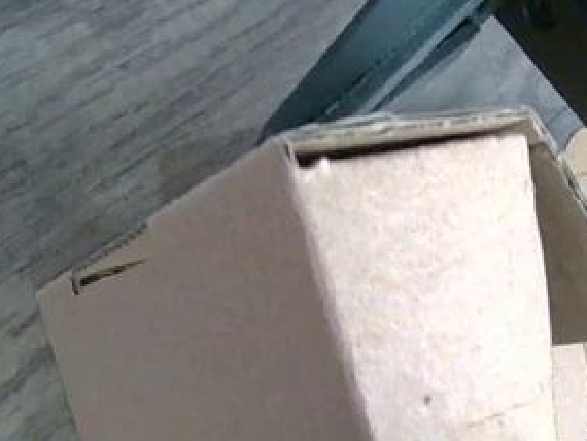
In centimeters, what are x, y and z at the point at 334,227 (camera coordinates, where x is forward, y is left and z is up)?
(8.0, -0.4, -0.1)

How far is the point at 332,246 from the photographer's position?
80mm

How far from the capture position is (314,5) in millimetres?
242

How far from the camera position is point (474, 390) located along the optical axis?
3.35 inches

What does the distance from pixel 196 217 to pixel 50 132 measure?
108mm

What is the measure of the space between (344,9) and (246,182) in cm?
17.2

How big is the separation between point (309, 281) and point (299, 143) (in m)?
0.013

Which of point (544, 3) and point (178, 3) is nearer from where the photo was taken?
point (544, 3)

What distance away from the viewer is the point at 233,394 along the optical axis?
0.100 m

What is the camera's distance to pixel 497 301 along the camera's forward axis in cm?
8.9

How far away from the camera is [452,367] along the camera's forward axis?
8.4 cm

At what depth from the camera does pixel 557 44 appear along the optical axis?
0.158m

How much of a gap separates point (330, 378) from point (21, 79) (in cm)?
14.0

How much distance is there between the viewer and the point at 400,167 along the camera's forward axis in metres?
0.086

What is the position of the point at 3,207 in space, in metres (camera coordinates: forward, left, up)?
(0.189, 0.061, 0.002)

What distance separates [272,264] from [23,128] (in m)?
0.125

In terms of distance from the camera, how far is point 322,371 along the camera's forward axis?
8.1cm

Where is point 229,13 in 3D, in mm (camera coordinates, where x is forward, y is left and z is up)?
(228, 16, 54)
